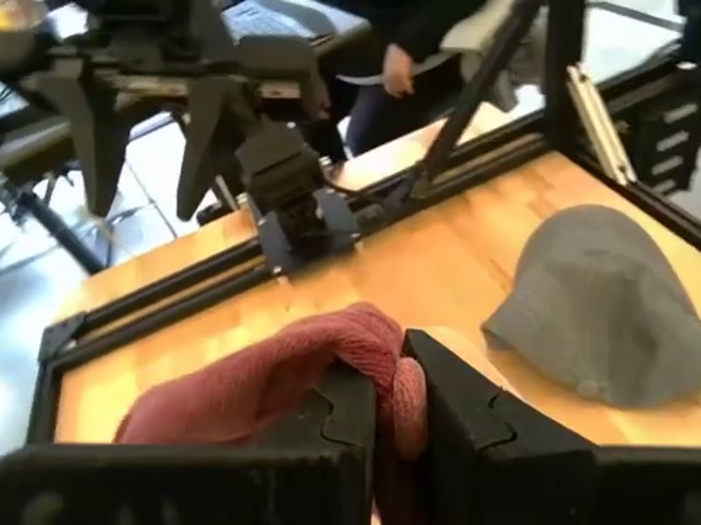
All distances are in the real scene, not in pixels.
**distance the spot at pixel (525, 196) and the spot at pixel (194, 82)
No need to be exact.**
It comes to 45 centimetres.

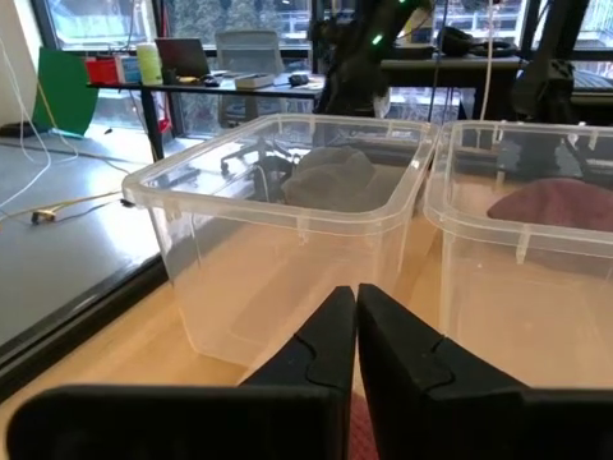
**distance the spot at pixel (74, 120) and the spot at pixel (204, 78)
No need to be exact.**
It comes to 210 centimetres.

